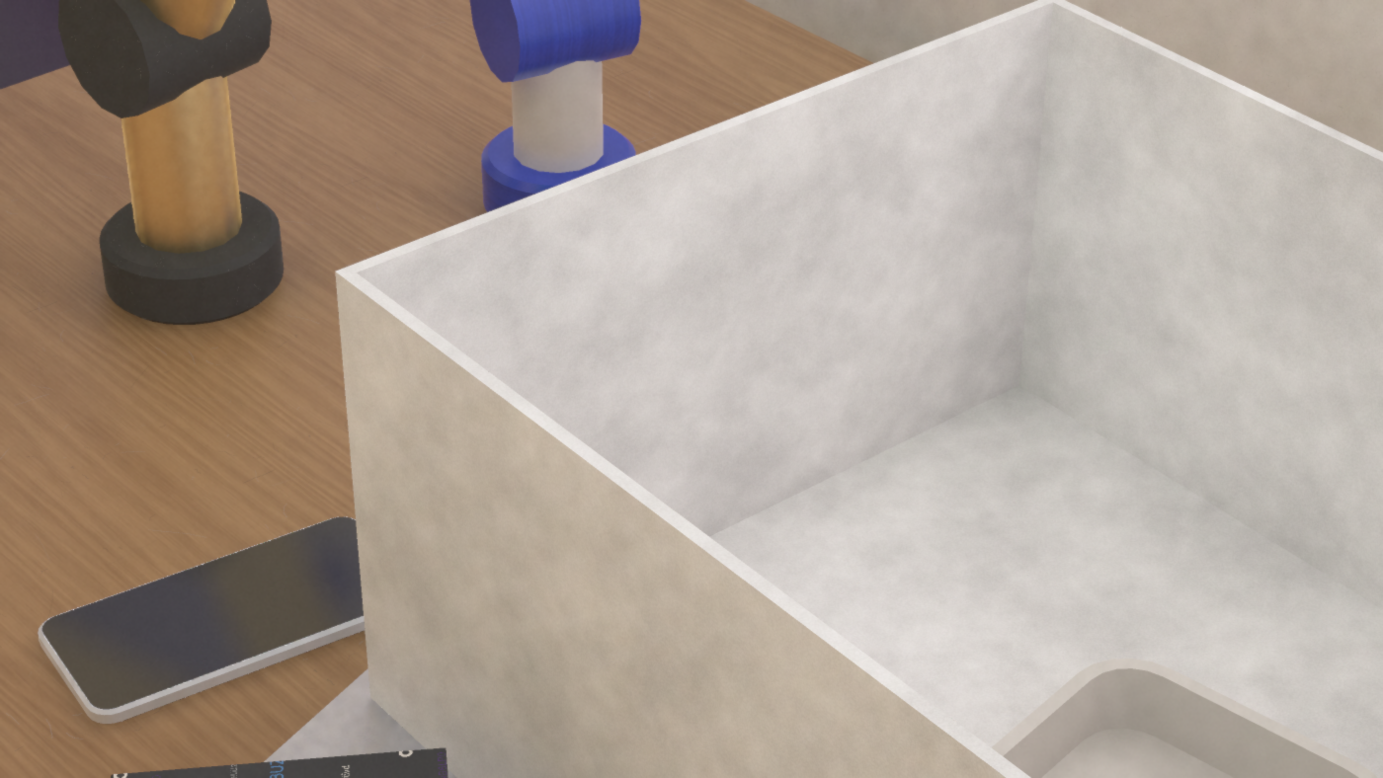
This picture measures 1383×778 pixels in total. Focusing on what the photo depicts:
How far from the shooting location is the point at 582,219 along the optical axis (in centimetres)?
111.8

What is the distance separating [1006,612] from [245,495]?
1.225ft

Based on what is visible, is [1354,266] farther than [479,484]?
Yes

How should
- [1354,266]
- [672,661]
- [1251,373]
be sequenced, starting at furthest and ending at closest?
[1251,373] > [1354,266] > [672,661]

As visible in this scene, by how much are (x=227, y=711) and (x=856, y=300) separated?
1.140 feet

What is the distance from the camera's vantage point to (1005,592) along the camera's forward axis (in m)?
1.233

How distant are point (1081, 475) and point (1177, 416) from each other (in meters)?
0.056

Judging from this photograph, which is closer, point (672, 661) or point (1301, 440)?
point (672, 661)

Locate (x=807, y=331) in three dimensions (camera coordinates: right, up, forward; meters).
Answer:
(0.054, 0.027, 1.246)

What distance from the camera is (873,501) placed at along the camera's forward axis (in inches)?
50.86

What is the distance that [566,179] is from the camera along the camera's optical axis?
4.884ft

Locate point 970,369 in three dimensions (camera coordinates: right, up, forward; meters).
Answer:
(0.140, 0.010, 1.342)

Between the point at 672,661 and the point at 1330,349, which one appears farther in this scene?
the point at 1330,349

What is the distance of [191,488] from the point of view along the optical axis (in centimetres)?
130.5

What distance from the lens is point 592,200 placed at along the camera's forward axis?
1117 millimetres

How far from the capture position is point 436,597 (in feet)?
3.561

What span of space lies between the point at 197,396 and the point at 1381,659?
0.601 meters

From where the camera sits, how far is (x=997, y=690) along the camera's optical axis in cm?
117.6

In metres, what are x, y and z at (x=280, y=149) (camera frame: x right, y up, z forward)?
(-0.245, 0.142, 1.587)

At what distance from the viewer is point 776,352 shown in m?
1.239

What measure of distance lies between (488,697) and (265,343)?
1.287 ft

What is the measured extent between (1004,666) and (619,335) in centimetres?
22.7

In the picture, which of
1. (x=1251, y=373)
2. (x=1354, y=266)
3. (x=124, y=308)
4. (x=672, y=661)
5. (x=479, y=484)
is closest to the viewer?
(x=672, y=661)
